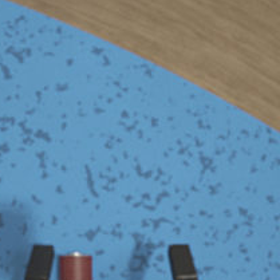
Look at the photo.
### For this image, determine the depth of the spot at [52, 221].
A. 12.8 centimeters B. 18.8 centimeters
B.

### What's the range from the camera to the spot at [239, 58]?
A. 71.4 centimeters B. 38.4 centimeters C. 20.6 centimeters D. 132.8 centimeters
D.

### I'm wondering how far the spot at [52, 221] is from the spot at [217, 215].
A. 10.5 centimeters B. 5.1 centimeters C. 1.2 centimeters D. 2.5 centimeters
A.

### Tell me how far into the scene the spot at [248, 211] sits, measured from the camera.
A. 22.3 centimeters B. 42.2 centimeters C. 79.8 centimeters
A.

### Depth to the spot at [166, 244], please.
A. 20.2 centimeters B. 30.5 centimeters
A.

